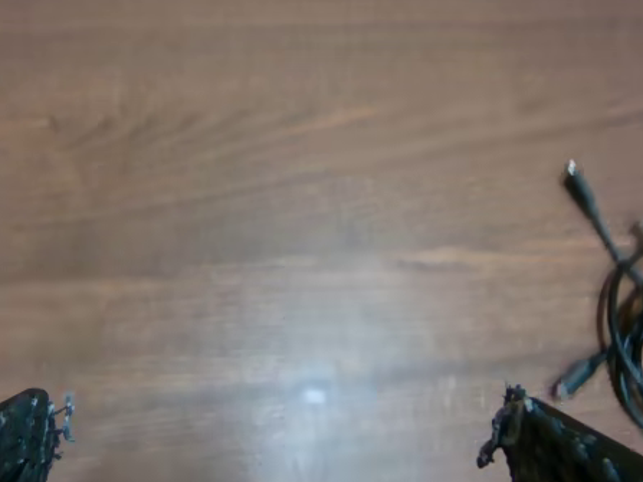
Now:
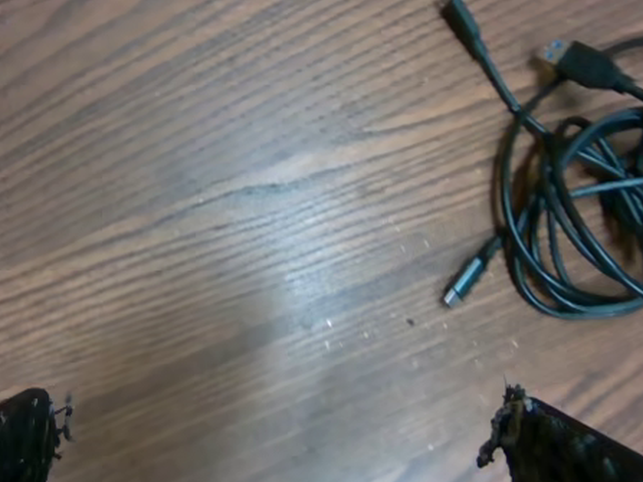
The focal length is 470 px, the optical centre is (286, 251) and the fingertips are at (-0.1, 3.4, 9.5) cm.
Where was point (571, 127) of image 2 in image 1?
out of view
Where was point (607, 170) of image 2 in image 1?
out of view
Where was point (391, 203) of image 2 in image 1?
[513, 306]
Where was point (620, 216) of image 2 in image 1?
out of view
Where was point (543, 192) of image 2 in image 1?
out of view
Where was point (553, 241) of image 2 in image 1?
out of view
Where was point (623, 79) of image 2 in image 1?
out of view
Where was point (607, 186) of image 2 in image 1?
out of view
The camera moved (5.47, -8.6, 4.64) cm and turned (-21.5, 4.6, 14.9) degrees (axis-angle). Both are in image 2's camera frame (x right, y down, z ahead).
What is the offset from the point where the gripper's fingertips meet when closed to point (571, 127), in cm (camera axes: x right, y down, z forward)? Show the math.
Same point in image 1: out of view, so can't triangulate
Depth by eye ≈ 25.4 cm
Right of the camera ≈ 15.6 cm
Down from the camera ≈ -6.8 cm
From the fingertips = (right, down, depth) - fingertips = (15.6, -6.8, 25.4) - (-0.1, 3.4, 9.5) = (15.7, -10.2, 15.9) cm
Between the fingers? no
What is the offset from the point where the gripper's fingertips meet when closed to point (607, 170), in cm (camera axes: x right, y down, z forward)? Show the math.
Same point in image 1: out of view, so can't triangulate
Depth by eye ≈ 24.1 cm
Right of the camera ≈ 16.7 cm
Down from the camera ≈ -4.2 cm
From the fingertips = (right, down, depth) - fingertips = (16.7, -4.2, 24.1) - (-0.1, 3.4, 9.5) = (16.8, -7.6, 14.6) cm
Between the fingers? no
